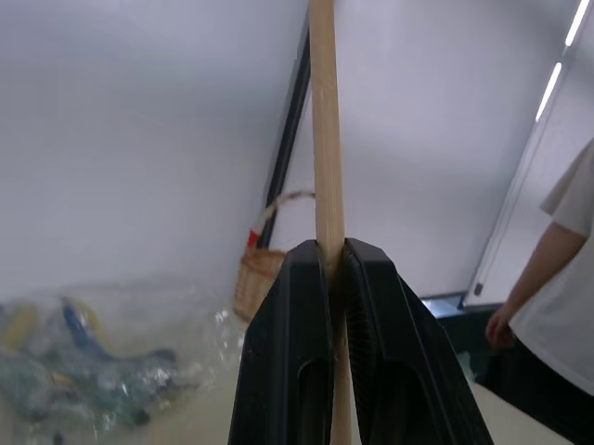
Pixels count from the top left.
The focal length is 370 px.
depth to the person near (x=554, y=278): 88.8 centimetres
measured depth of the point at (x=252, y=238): 68.5 centimetres
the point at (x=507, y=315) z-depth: 95.8 centimetres
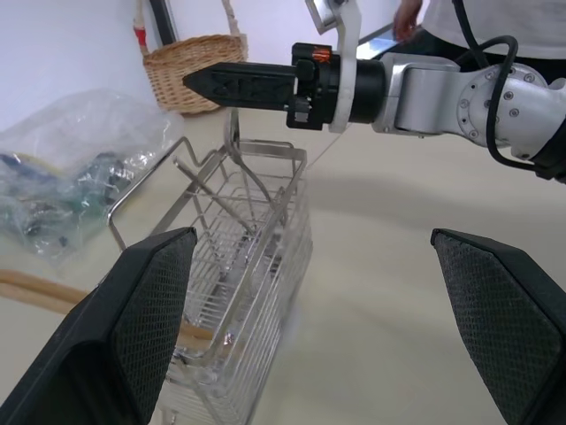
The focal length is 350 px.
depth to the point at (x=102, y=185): 45.7 centimetres
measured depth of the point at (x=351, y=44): 23.1 centimetres
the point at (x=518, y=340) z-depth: 6.6 centimetres
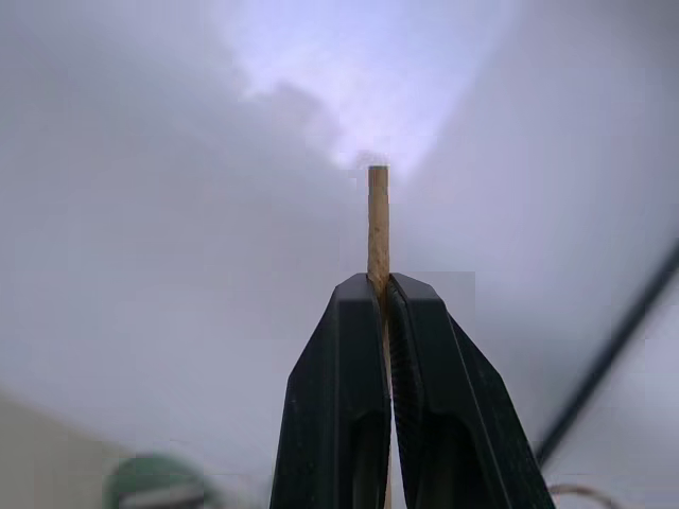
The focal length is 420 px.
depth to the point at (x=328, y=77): 50.7 centimetres
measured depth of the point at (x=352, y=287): 8.6 centimetres
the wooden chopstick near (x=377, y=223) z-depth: 10.0 centimetres
